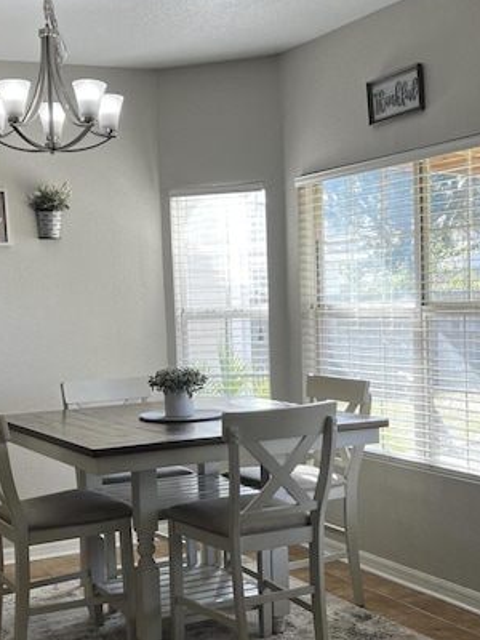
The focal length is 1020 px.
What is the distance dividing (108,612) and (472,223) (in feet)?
7.11

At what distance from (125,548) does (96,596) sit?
0.93 feet

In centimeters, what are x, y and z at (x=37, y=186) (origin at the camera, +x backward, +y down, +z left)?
(-519, -67, 103)

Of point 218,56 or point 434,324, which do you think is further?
point 218,56

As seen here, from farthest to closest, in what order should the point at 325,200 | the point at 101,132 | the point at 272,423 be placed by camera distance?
the point at 325,200 > the point at 101,132 > the point at 272,423

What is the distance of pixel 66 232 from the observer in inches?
208

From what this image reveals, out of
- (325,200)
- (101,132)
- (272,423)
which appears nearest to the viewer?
(272,423)

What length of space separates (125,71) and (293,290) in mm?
1458

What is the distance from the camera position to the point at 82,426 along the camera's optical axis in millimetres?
3895

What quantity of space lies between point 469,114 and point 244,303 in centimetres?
175

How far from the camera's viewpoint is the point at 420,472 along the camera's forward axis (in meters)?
4.44

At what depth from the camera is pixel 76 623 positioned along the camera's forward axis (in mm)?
4062

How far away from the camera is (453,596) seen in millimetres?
4250

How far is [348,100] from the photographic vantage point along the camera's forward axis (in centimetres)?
483

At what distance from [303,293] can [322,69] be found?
1.08 metres

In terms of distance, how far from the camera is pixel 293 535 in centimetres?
347

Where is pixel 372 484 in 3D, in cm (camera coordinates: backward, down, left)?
(-474, 76, -61)

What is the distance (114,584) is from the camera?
4.10 meters

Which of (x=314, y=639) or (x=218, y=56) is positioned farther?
(x=218, y=56)

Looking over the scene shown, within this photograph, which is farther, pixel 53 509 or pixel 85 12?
pixel 85 12

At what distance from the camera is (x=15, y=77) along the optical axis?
517 centimetres

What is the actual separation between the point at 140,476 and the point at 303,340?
1883mm

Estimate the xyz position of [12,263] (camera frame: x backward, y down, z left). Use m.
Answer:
(-5.14, -0.29, 1.15)
